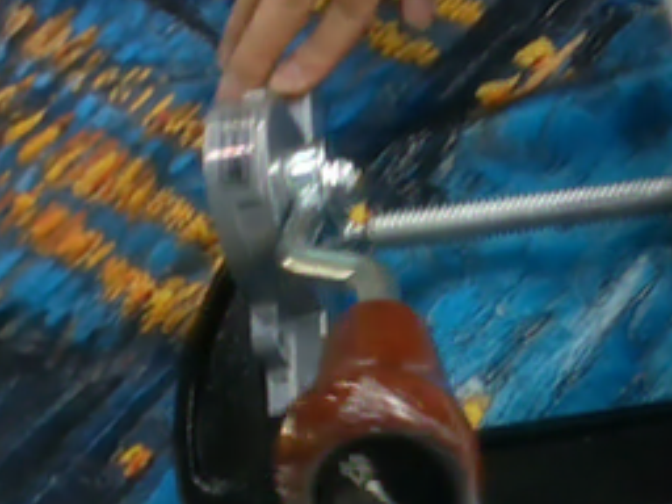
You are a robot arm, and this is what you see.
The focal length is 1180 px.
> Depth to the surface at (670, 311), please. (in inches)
16.8 inches
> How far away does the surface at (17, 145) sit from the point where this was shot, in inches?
21.3 inches
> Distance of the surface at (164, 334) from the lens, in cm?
48.2 centimeters
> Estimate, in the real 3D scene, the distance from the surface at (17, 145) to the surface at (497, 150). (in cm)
21.4 centimeters
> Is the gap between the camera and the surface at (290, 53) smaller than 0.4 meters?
no
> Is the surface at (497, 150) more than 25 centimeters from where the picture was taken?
yes
